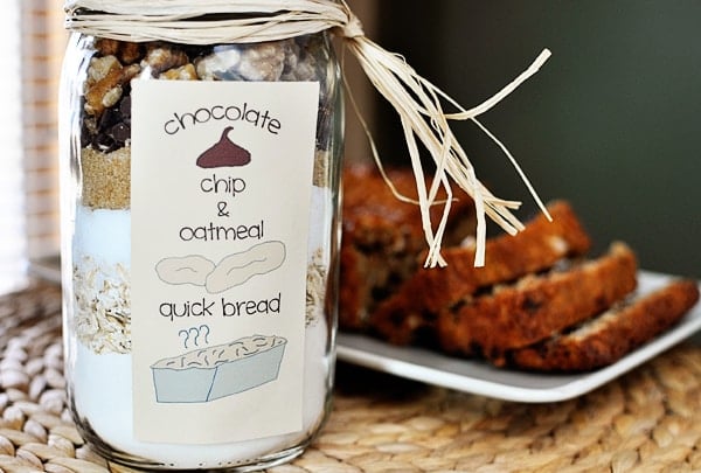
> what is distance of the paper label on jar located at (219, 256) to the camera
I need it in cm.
approx. 52.5 centimeters
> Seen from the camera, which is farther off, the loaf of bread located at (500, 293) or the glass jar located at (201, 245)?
the loaf of bread
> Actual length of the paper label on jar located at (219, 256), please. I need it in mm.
approx. 127 millimeters
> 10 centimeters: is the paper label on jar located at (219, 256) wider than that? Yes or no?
no
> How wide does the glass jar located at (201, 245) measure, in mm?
approx. 96 millimeters
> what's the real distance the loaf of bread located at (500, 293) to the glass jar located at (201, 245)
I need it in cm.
approx. 17.5 centimeters
